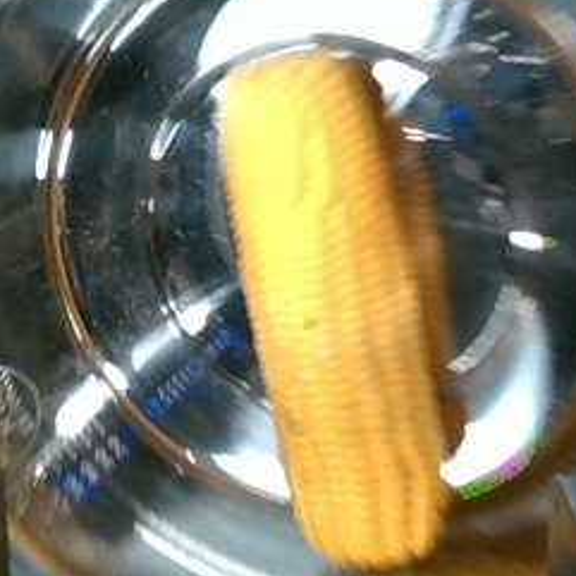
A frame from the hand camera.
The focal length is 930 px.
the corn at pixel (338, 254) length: 13.2 cm
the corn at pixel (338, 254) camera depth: 22.4 cm
